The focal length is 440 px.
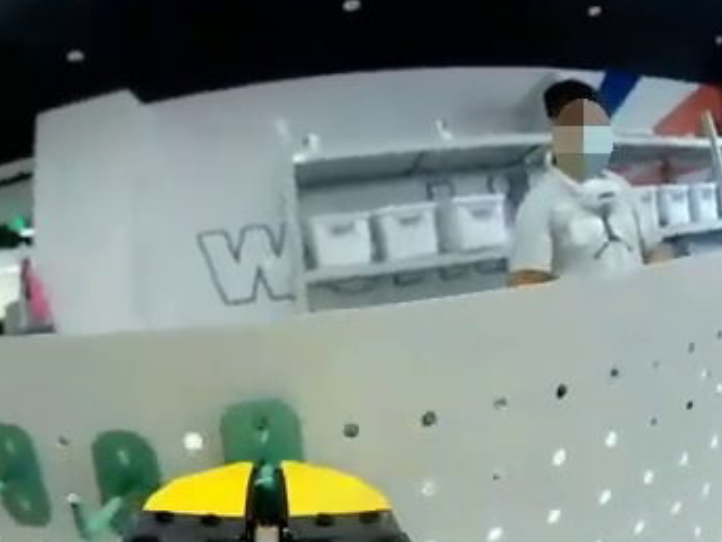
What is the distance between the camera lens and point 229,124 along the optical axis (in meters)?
2.718

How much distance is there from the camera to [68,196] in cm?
236.5

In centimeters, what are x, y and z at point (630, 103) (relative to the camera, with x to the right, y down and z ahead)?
(238.6, -134.5, 310.9)

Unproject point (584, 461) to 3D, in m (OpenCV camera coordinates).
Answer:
(0.091, 0.073, 0.148)

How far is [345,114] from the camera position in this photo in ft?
9.154

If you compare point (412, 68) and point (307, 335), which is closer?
point (307, 335)

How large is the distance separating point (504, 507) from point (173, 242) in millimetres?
2773

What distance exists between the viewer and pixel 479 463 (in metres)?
0.143

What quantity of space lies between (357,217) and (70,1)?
6.286ft

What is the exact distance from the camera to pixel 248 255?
8.730ft

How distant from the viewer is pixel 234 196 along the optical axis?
8.803 feet

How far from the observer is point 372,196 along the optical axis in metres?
2.682

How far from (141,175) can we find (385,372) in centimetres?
291.1

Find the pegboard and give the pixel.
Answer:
(532, 452)

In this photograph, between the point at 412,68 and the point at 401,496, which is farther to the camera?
the point at 412,68

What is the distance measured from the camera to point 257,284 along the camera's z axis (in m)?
2.650

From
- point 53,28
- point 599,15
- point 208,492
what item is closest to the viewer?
point 208,492

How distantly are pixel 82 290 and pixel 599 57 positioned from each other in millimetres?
4089
